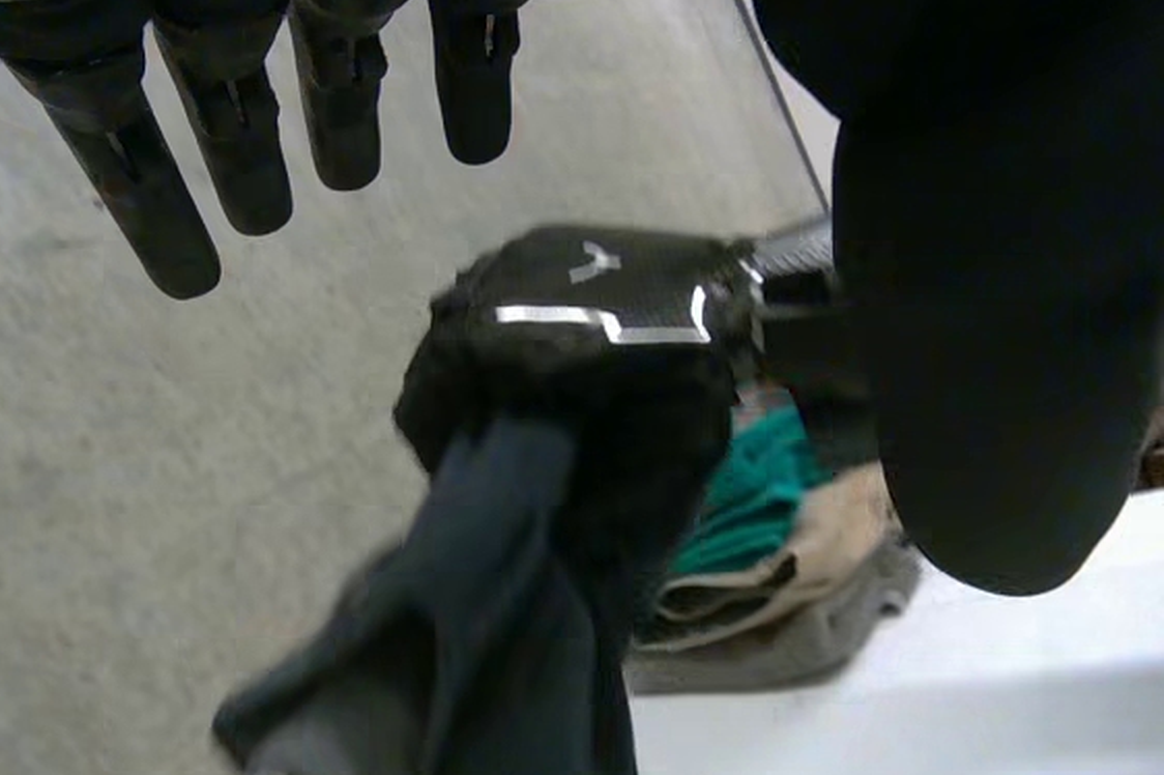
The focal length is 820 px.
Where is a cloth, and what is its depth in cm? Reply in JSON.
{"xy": [802, 647], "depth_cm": 57.1}
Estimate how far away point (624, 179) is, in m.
1.519
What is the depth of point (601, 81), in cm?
156.8
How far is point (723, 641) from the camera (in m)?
0.623
